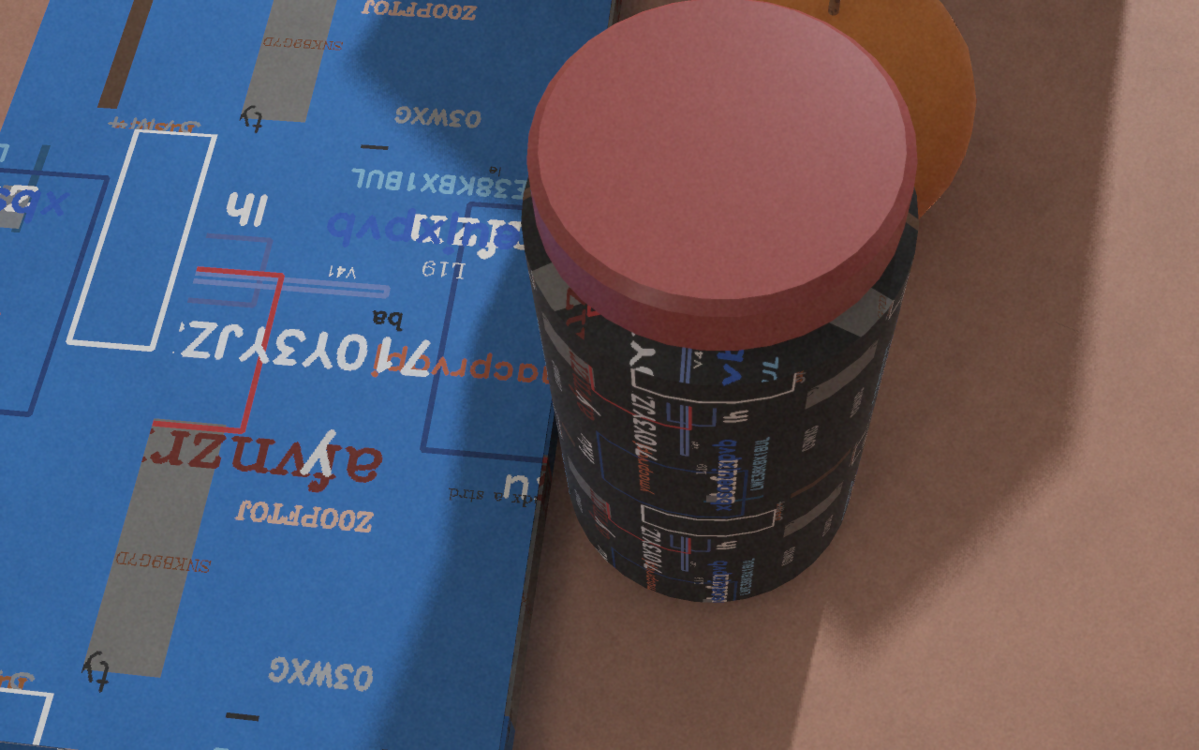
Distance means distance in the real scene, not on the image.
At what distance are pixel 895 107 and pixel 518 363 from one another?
0.15m

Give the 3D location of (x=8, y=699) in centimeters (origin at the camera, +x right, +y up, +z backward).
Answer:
(-13.3, -7.3, -32.6)

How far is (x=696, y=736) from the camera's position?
1.078ft

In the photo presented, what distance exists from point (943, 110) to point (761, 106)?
4.46 inches

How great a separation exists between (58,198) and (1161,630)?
30.0cm

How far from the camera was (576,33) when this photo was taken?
1.331 ft

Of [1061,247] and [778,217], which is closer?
[778,217]

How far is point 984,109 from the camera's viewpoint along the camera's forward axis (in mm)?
404

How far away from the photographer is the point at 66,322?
37.1 cm

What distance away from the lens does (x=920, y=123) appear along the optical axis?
33.3 centimetres

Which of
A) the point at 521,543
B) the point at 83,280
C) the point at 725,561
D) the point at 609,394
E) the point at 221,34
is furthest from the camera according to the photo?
the point at 221,34

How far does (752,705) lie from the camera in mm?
331

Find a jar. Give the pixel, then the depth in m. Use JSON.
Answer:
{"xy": [717, 284], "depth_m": 0.223}

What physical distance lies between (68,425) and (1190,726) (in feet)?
0.90

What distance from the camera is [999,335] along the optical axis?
14.61 inches

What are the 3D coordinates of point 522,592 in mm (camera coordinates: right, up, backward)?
(-18, -50, -332)

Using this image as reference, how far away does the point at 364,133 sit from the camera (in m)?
0.39

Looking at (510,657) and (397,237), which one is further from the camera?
(397,237)
